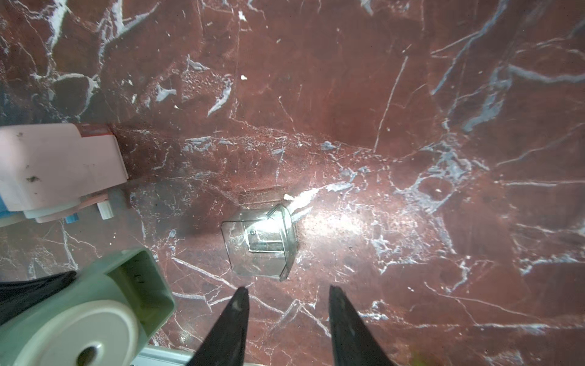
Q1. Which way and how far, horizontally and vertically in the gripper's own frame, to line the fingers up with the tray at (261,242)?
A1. 2.7 cm left, 5.6 cm down.

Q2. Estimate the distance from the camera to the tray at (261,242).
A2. 20.5 cm.

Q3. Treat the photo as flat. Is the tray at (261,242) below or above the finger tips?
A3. Above.

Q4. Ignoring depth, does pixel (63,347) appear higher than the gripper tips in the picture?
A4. No.

